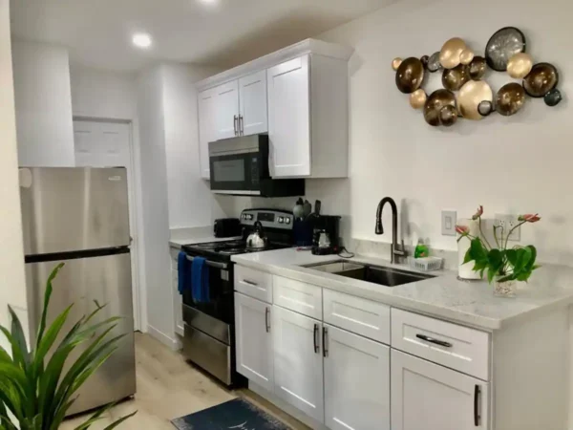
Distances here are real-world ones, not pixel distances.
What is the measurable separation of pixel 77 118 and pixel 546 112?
3.63 m

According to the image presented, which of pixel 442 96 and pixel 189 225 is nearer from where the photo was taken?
pixel 442 96

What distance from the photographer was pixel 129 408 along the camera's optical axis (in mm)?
2963

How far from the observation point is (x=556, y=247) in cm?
201

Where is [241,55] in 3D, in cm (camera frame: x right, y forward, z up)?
(-37, 377, 130)

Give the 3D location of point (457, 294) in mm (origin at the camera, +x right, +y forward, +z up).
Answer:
(711, 1914, -331)

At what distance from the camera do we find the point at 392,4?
2.68 metres

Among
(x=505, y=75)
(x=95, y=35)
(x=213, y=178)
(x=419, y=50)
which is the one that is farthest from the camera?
(x=213, y=178)

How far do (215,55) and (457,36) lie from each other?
2056 mm

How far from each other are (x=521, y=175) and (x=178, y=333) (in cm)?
292

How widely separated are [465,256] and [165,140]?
271 cm

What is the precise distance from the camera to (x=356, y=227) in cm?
302

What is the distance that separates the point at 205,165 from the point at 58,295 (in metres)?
1.64

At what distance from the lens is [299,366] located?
8.36ft

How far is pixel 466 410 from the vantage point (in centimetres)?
171

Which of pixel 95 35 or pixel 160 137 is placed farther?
pixel 160 137

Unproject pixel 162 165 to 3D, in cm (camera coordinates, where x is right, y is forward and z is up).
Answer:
(-105, 393, 42)

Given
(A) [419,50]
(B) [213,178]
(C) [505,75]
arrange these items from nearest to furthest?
(C) [505,75] → (A) [419,50] → (B) [213,178]

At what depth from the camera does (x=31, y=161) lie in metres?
3.33

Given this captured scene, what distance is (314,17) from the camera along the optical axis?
113 inches

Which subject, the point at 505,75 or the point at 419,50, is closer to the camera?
the point at 505,75

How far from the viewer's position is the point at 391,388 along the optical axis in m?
2.02

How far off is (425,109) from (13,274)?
7.05 feet
